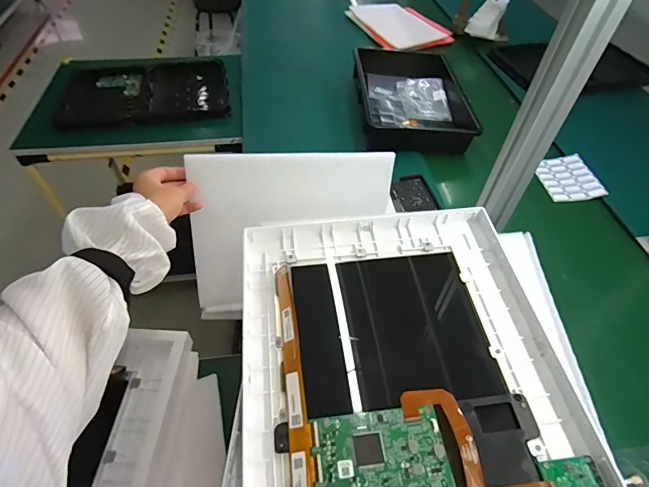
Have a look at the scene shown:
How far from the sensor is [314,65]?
1383mm

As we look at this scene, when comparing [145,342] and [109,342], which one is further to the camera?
[145,342]

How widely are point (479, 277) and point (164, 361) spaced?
0.337m

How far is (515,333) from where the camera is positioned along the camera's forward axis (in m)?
0.349

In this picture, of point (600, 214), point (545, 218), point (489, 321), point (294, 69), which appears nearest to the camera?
point (489, 321)

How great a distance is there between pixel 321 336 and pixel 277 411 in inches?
32.86

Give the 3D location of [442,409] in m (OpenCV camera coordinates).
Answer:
(0.089, 0.124, 0.300)

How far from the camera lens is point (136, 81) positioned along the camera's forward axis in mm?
1220

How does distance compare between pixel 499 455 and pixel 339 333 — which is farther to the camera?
pixel 339 333

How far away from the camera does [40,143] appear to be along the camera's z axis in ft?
3.450

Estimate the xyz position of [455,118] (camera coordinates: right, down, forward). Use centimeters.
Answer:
(35.9, -34.1, 109.6)

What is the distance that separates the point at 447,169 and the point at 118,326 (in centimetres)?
91.1

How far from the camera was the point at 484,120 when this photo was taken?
1.364 meters

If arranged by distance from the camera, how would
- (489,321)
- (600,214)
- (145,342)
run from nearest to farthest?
(489,321), (145,342), (600,214)

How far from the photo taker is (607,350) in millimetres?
865

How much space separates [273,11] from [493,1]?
0.824m

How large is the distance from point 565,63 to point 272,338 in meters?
0.431

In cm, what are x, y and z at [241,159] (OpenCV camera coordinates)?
(-10.9, -10.9, 52.3)

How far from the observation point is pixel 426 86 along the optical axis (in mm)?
1182

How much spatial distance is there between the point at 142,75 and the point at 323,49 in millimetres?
619

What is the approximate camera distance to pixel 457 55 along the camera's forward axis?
141.4 centimetres

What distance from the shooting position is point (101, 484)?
1.193 feet

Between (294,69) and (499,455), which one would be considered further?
(294,69)
